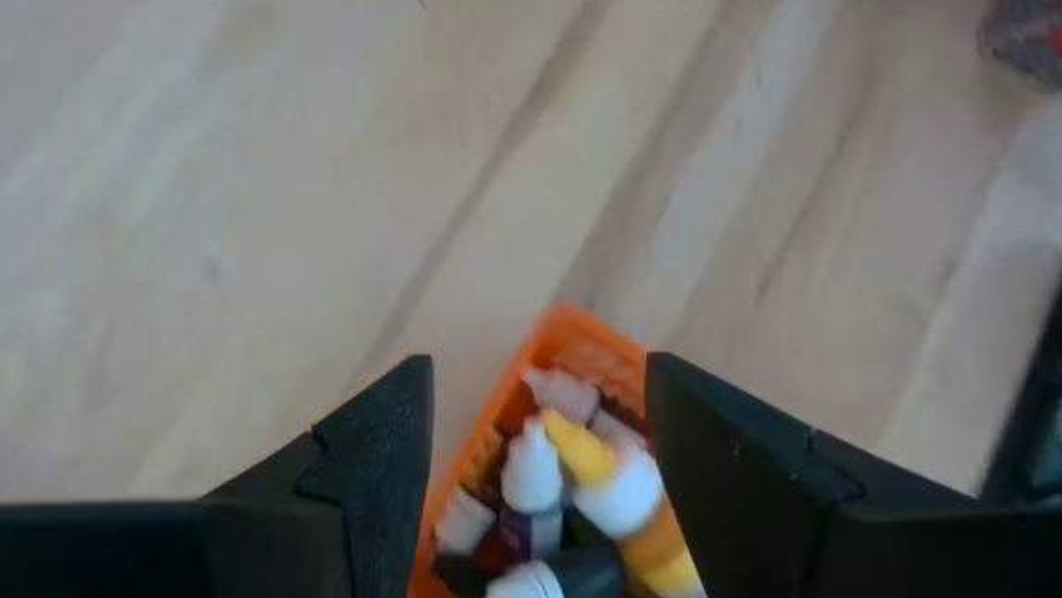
the white cap at (531,477) z distance from camera - 177 mm
the white cap at (531,477) longest visible dimension - 28 mm
the white cap at (531,477) width (real) - 15 mm
